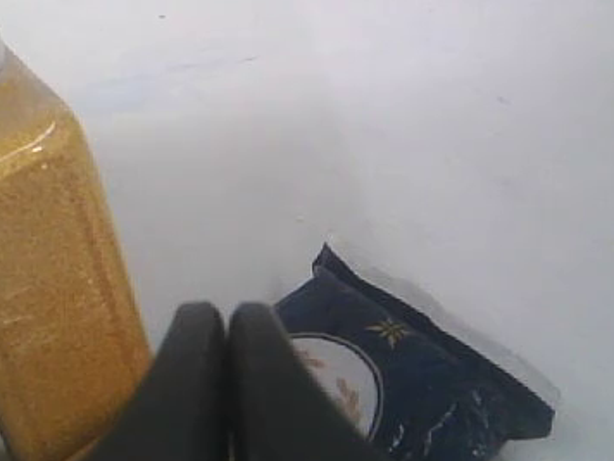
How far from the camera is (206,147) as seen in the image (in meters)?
0.415

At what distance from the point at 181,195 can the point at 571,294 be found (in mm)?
168

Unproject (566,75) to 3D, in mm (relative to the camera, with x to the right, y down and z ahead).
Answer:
(127, -77, 432)

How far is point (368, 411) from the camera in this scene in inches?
10.59

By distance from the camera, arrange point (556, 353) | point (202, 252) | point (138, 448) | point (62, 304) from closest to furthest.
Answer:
point (138, 448) < point (62, 304) < point (556, 353) < point (202, 252)

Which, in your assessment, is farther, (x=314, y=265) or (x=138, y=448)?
(x=314, y=265)

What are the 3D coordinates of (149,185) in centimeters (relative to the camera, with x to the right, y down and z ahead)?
(-7.4, -2.1, 39.6)

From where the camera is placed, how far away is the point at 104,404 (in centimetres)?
27.5

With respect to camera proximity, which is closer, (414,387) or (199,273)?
(414,387)

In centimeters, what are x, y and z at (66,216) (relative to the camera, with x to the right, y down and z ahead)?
(-6.6, -0.3, 23.0)

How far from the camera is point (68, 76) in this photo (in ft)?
1.571

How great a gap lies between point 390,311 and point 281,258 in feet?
0.222

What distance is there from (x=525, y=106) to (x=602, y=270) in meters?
0.110

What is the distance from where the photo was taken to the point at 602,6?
478 mm

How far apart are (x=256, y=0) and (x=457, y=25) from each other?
0.128 metres

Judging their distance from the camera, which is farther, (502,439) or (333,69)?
(333,69)

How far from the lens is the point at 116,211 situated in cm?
38.4

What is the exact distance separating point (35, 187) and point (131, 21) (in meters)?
0.329

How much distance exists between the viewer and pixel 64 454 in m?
0.275

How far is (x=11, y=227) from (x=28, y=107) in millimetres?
32

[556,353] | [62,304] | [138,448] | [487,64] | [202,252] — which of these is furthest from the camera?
[487,64]

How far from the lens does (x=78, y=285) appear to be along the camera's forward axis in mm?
245

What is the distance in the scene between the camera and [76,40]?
51.0 centimetres
